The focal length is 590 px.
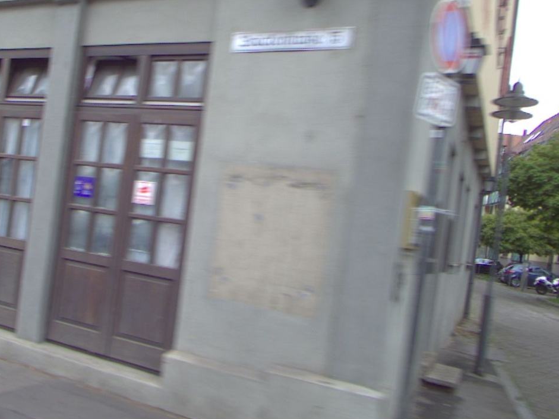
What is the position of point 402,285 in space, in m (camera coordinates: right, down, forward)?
(0.91, 0.56, 4.62)

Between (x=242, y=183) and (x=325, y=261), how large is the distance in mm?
834

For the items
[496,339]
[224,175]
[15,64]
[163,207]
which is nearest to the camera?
[224,175]

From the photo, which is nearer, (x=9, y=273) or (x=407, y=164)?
(x=407, y=164)

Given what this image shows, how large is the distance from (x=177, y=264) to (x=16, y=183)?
76.4 inches

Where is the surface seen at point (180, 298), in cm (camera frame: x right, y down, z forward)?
(-77, 67, 447)

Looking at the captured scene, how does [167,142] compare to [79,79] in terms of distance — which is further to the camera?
[79,79]

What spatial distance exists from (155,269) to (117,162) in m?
1.02

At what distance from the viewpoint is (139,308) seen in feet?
15.4

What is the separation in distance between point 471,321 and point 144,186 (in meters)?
11.4

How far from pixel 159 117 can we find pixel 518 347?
914 centimetres

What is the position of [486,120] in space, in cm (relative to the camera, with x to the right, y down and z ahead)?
(297, -124, 921)

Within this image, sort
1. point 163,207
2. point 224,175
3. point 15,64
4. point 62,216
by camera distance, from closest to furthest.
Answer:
point 224,175, point 163,207, point 62,216, point 15,64

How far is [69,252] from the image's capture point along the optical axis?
496 centimetres

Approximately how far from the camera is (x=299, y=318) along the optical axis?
4.13 meters

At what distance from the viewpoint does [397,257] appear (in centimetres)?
409

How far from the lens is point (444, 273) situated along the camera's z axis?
8328mm

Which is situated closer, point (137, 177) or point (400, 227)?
point (400, 227)

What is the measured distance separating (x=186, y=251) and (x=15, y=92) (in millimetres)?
2546

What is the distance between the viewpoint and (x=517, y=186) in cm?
2694

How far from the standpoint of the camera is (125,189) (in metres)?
4.81

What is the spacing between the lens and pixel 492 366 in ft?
28.7

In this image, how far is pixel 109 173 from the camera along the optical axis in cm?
493
